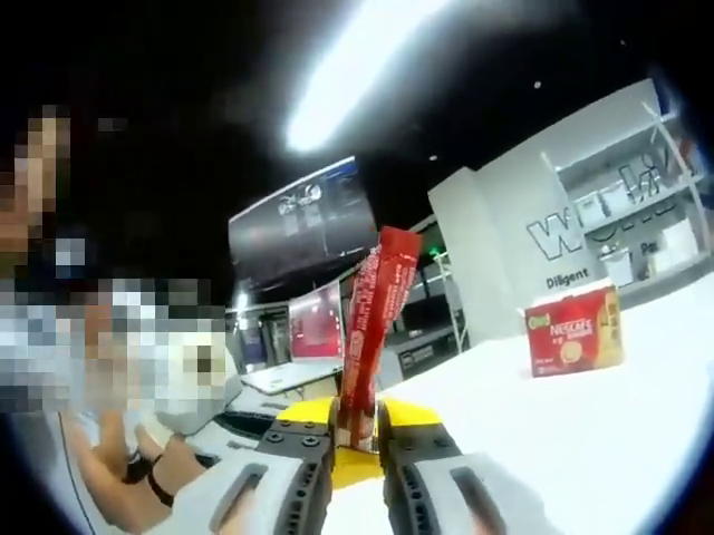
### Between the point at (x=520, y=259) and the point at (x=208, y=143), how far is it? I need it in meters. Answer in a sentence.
The distance is about 3.42 m.

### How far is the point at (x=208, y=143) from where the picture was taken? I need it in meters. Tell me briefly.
Depth: 1.47 m.

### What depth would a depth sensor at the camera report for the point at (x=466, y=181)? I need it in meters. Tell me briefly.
Around 2.50 m.

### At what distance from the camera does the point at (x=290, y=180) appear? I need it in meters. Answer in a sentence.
The depth is 2.29 m.

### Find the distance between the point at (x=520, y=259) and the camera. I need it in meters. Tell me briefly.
Depth: 2.25 m.

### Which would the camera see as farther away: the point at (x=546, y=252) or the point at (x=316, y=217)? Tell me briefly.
Looks like the point at (x=546, y=252).

